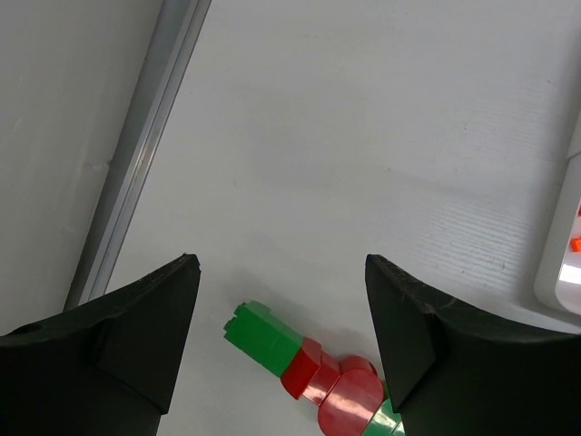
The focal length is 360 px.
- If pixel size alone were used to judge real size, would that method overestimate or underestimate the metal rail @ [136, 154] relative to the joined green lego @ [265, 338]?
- underestimate
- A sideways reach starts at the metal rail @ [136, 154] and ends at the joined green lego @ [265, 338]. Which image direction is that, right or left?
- right
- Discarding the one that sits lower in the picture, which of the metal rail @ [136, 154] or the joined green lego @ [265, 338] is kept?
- the metal rail
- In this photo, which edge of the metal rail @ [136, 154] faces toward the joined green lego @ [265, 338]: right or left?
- right
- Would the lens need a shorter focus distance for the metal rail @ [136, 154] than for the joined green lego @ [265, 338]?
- no
